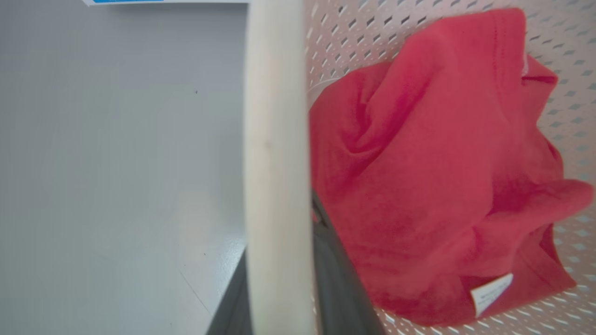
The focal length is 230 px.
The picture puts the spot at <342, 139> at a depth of 6 inches.
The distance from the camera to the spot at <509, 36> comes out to 5 inches.
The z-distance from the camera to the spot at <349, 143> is 6 inches.
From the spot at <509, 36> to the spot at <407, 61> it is 2 inches.
